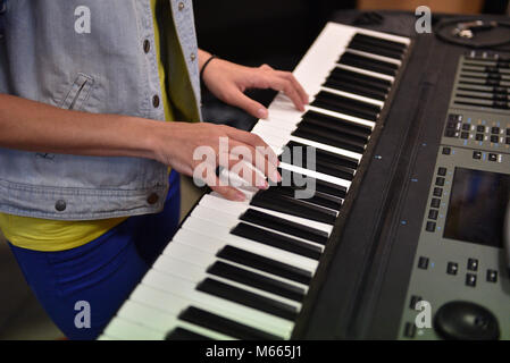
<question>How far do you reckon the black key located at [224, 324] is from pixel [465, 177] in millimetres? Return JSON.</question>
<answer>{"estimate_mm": 291}</answer>
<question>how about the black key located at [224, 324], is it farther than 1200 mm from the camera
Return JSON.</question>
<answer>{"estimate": false}</answer>
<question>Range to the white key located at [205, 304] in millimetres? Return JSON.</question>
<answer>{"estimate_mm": 674}</answer>
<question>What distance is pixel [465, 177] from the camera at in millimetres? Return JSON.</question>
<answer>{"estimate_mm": 780}</answer>
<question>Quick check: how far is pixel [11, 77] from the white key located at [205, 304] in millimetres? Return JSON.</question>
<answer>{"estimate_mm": 273}</answer>
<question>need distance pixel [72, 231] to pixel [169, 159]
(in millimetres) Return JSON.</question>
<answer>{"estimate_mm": 132}</answer>
